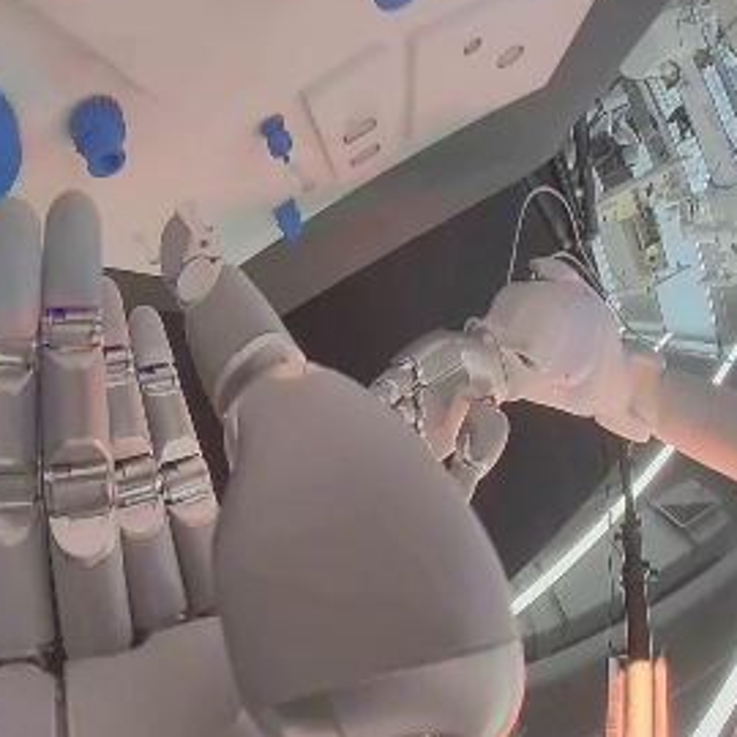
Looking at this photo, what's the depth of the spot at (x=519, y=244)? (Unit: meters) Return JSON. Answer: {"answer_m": 0.806}
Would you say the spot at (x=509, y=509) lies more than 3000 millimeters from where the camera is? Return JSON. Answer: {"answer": false}
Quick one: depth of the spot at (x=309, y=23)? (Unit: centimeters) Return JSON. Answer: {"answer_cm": 13.5}
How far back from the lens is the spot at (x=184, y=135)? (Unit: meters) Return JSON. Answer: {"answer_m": 0.153}
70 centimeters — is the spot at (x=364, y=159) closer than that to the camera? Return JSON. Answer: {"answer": true}
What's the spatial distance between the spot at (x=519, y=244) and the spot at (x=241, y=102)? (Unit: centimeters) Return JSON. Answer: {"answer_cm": 77.1}
